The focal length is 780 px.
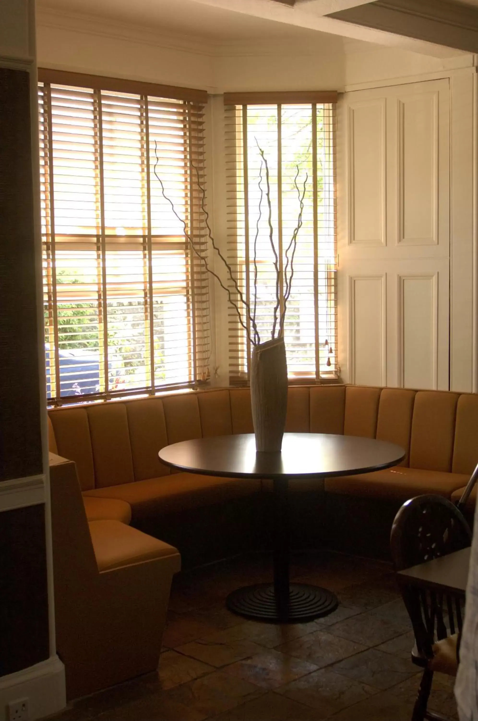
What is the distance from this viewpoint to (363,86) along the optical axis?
4730mm

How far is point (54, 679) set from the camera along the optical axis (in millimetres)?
2674

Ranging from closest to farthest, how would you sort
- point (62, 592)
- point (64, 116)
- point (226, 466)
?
point (62, 592), point (226, 466), point (64, 116)

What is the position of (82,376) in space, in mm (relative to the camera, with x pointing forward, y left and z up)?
(4289, 858, -86)

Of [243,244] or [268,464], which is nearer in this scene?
[268,464]

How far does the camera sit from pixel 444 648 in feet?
6.74

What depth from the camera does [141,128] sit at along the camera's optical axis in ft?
14.7

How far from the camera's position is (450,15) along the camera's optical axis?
4.14m

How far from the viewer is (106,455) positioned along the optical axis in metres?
4.05

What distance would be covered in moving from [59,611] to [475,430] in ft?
7.79

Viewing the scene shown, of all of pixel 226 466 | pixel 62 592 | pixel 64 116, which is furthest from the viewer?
pixel 64 116

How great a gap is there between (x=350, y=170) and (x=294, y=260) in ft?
2.14

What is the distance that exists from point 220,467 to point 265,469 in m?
0.19

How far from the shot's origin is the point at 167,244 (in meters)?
4.64

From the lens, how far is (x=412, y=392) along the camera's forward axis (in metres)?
4.38

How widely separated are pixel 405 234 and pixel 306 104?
1006 mm

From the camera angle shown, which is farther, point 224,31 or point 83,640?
point 224,31

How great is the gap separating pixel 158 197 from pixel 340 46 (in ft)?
4.76

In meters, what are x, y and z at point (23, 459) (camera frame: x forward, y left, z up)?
(2.62, 0.72, -0.33)

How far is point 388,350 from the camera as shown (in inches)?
187

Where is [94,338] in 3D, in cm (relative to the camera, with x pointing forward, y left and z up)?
(433, 80, 12)

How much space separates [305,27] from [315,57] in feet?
1.51

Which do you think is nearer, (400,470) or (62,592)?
(62,592)
